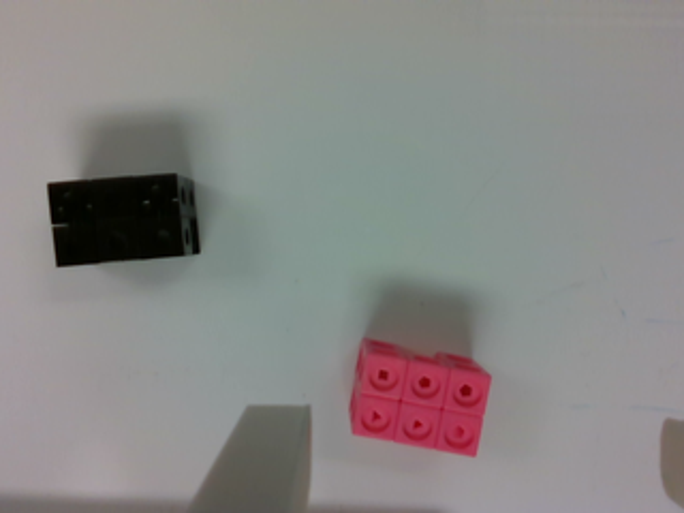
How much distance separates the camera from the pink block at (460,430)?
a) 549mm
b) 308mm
b)
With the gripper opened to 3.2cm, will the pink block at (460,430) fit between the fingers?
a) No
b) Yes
b)
